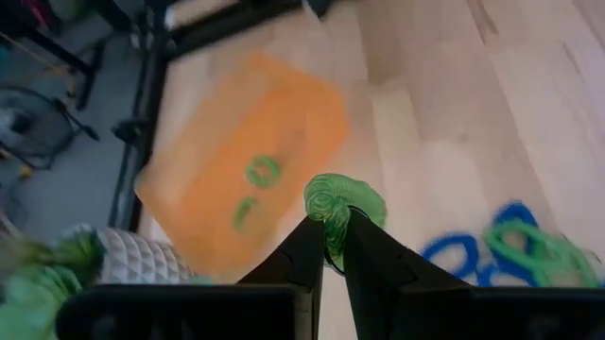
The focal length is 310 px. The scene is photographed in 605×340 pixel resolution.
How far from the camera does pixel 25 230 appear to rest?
2049 millimetres

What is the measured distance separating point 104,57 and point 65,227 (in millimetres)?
1460

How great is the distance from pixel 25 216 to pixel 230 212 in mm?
2543

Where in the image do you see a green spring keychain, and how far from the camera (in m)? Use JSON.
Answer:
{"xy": [339, 202], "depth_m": 0.105}

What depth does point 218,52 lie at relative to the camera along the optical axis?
0.560 m

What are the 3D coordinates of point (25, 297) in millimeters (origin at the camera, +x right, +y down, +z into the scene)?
(-246, 110, 266)

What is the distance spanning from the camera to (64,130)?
214.9 centimetres

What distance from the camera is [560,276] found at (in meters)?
0.250

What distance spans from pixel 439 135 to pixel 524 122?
0.266 ft

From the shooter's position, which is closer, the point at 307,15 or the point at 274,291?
the point at 274,291

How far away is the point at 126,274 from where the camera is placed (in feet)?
0.990

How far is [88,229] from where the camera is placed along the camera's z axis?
315 mm

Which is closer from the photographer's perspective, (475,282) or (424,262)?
(424,262)

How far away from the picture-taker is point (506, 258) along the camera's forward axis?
260mm

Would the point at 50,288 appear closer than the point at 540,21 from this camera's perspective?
Yes

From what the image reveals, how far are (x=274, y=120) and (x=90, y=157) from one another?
2160 mm

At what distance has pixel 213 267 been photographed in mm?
342

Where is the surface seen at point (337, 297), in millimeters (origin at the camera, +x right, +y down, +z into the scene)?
(33, 128, 315)
